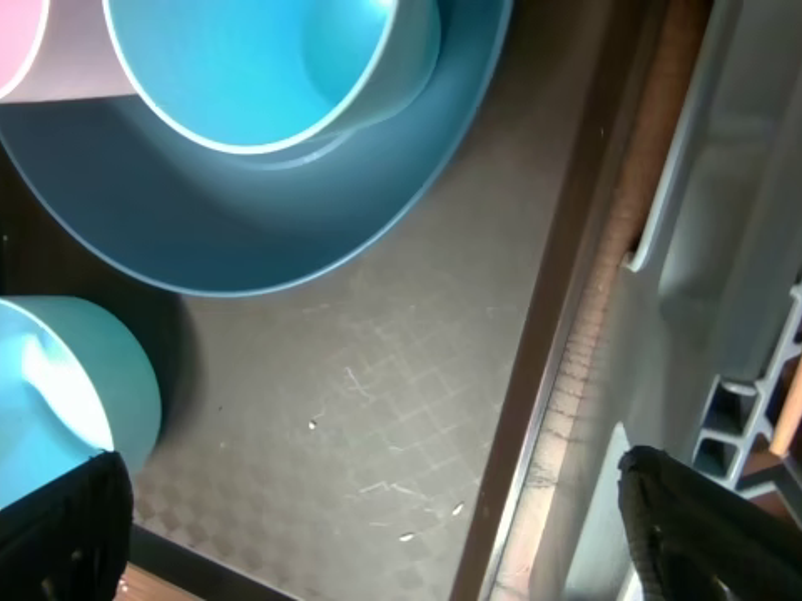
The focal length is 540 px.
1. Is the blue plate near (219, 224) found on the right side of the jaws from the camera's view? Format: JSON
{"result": false}
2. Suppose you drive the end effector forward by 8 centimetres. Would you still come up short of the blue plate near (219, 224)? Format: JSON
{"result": true}
